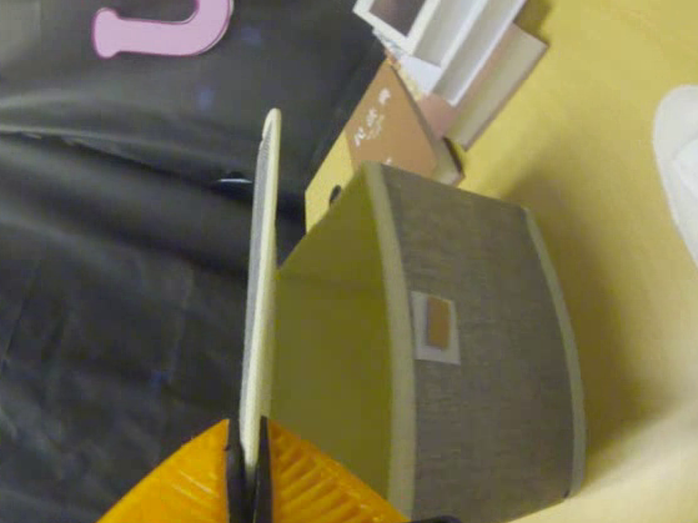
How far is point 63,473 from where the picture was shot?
571 mm

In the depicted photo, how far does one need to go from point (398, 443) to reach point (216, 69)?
36.26 inches

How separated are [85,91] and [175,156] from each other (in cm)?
32.2

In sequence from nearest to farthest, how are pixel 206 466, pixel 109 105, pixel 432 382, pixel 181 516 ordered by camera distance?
pixel 181 516 < pixel 206 466 < pixel 432 382 < pixel 109 105

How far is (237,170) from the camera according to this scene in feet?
3.442

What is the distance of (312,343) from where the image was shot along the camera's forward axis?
1.239 ft

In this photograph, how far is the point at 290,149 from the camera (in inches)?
40.52

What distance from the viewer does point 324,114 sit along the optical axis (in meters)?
0.935

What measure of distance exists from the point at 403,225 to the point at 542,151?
20.4cm

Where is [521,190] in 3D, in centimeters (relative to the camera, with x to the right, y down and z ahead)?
(16.8, -7.6, 36.5)

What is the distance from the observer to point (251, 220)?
1.016 meters

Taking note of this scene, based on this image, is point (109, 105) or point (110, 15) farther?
point (109, 105)

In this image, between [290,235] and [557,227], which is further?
[290,235]

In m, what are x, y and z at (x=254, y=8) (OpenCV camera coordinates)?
(-0.155, -0.594, 0.670)

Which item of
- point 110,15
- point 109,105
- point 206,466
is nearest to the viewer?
point 206,466

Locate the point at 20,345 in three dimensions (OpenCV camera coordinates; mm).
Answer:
(-692, 213, 657)

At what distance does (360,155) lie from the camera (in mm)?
629

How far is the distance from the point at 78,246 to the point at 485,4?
966 millimetres

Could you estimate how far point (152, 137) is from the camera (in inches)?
37.67

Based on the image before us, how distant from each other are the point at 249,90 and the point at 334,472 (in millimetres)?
950

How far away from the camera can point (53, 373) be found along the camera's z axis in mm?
666

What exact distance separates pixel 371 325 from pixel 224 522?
352mm

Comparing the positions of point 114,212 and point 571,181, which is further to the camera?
point 114,212
